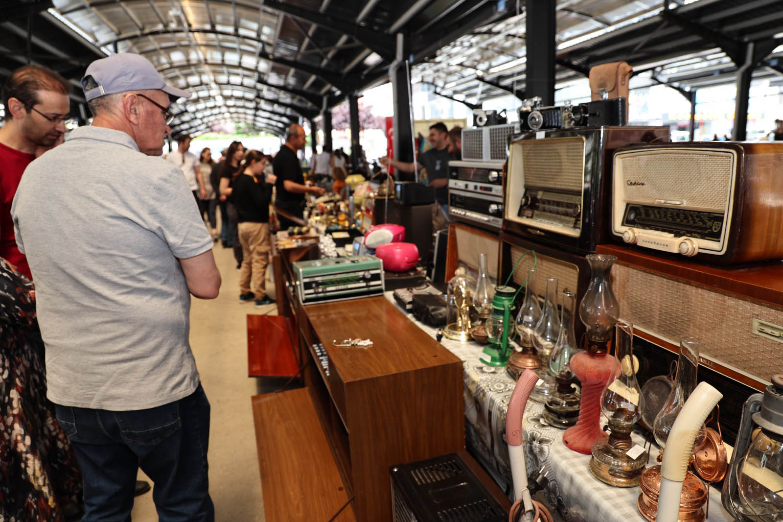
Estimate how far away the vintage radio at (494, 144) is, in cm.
215.0
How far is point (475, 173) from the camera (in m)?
2.166
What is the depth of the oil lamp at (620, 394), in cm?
106.9
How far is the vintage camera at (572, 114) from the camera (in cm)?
159.3
